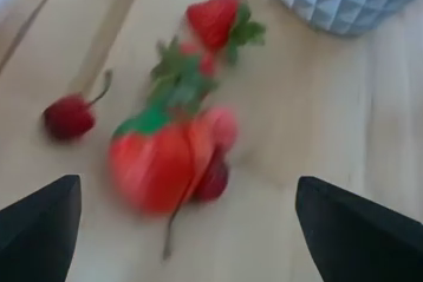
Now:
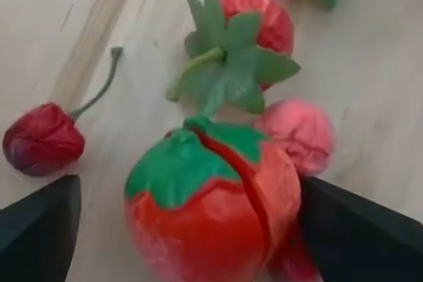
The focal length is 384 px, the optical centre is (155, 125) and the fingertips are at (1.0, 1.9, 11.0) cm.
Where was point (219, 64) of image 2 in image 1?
[174, 83]
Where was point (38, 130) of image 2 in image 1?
[69, 108]
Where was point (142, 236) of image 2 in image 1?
[122, 162]
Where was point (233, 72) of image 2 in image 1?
[183, 87]
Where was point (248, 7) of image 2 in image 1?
[195, 50]
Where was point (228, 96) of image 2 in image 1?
[182, 99]
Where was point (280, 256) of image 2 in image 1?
[197, 188]
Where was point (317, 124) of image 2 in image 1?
[227, 120]
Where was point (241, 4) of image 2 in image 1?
[191, 48]
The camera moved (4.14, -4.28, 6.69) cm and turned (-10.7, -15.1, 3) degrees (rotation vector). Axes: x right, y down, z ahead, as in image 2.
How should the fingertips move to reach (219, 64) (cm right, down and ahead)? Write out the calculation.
In image 1: (174, 83)
Lens distortion: small
Corrected for the turn = (174, 83) rotated by (10.7, 15.1, -3) degrees = (278, 0)
Parallax in y = 0 - 64 = -64 px
Pixels from centre = 0 - 125 = -125 px
Depth = (focal length * move down - pixels from centre * move ahead) / parallax = (384 * (-4.28) - (-125) * 6.69) / (-64) = (-1643.52 - (-836.25)) / (-64) = -807.27 / (-64) = 12.6 cm
Right of the camera = (x - centre x) * depth / focal length = (219 - 155) * 12.6 / 384 = 2.1 cm
Down from the camera = (y - centre y) * depth / focal length = (64 - 125) * 12.6 / 384 = -2.0 cm
From the fingertips = (right, down, depth) - fingertips = (2.1, -2.0, 12.6) - (1.0, 1.9, 11.0) = (1.1, -3.9, 1.6) cm
Between the fingers? no
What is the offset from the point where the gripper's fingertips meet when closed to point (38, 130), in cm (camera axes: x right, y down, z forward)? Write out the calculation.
In image 1: (69, 108)
Lens distortion: small
Corrected for the turn = (69, 108) rotated by (10.7, 15.1, -3) degrees = (168, 38)
Parallax in x = 168 - 38 = 130 px
Pixels from centre = 168 - 155 = 13 px
Depth = (focal length * move right - pixels from centre * move ahead) / parallax = (384 * 4.14 - 13 * 6.69) / 130 = (1589.76 - 86.97) / 130 = 1502.79 / 130 = 11.6 cm
Right of the camera = (x - centre x) * depth / focal length = (38 - 155) * 11.6 / 384 = -3.5 cm
Down from the camera = (y - centre y) * depth / focal length = (130 - 125) * 11.6 / 384 = 0.2 cm
From the fingertips = (right, down, depth) - fingertips = (-3.5, 0.2, 11.6) - (1.0, 1.9, 11.0) = (-4.5, -1.7, 0.6) cm
Between the fingers? maybe
